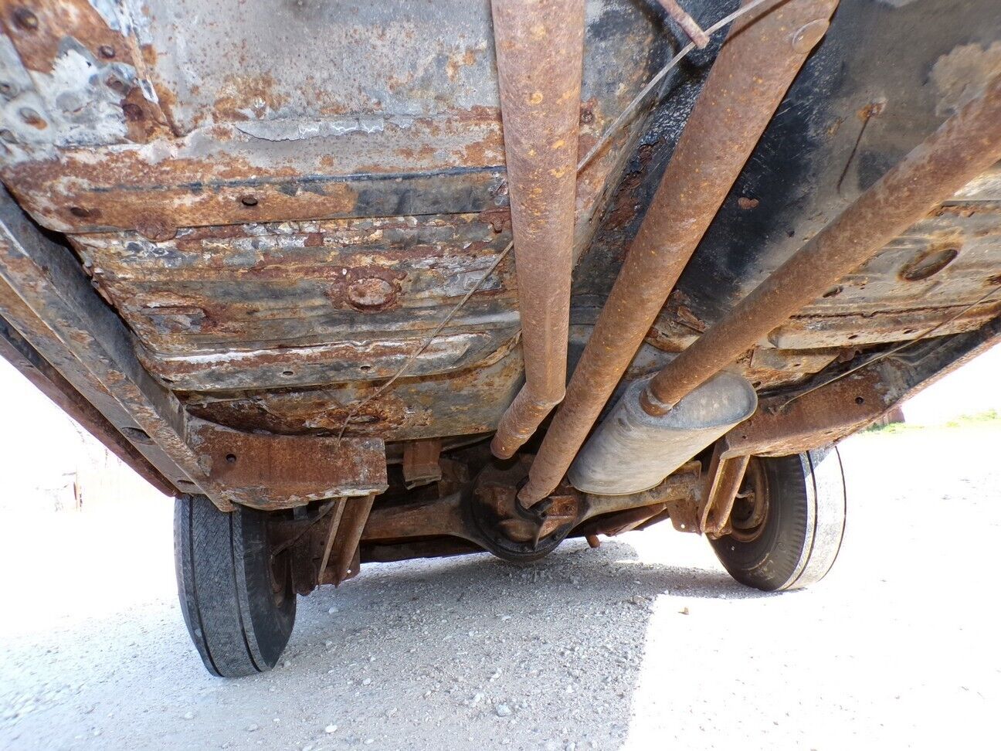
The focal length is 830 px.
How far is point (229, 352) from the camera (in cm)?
120.2
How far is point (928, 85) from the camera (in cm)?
91.9
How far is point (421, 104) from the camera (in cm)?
91.7
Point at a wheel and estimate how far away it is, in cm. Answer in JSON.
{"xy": [232, 588], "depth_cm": 176.5}
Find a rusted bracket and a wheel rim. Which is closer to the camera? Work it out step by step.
Rusted bracket: at (286, 466), depth ≈ 149.6 cm
Wheel rim: at (751, 504), depth ≈ 235.6 cm
Comparison: 149.6 < 235.6
Closer to the camera: rusted bracket
